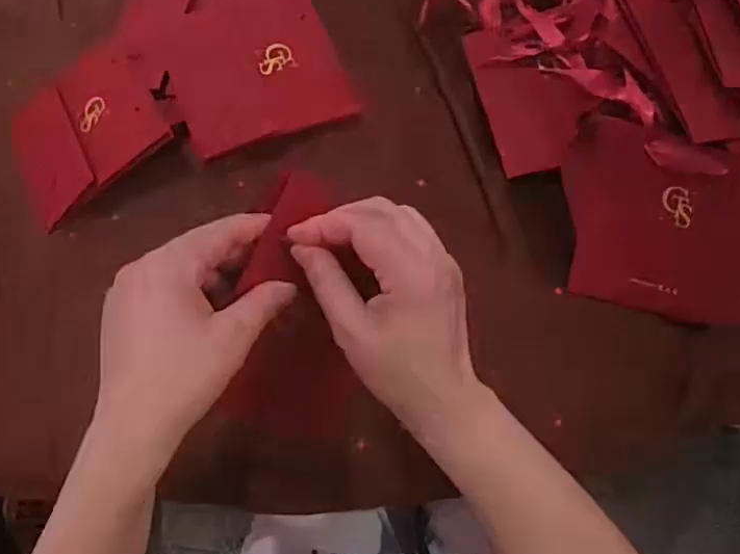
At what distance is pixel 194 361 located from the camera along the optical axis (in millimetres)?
289

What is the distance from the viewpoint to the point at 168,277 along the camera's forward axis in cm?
28.7

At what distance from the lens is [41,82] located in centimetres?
53.5

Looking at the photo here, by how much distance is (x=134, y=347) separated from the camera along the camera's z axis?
0.281 m

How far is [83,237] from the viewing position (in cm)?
49.6

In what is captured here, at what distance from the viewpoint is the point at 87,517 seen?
27.6cm

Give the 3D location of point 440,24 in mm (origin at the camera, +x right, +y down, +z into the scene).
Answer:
(72, -243, 578)

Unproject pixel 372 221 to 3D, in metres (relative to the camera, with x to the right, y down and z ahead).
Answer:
(0.002, -0.029, 0.337)

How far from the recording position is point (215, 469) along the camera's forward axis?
1.521 feet

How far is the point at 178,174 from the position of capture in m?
0.507

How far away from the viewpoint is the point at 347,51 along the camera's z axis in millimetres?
563

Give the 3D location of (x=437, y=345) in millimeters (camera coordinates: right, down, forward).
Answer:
(34, 34, 321)
